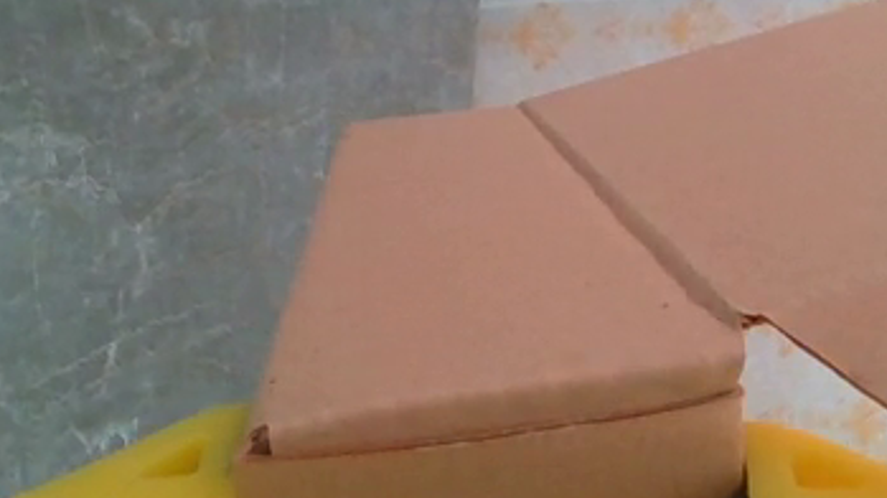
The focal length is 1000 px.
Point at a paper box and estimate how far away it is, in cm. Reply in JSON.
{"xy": [489, 471], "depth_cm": 7.7}
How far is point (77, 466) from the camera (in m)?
0.341
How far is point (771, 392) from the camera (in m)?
0.663
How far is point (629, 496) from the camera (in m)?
0.079
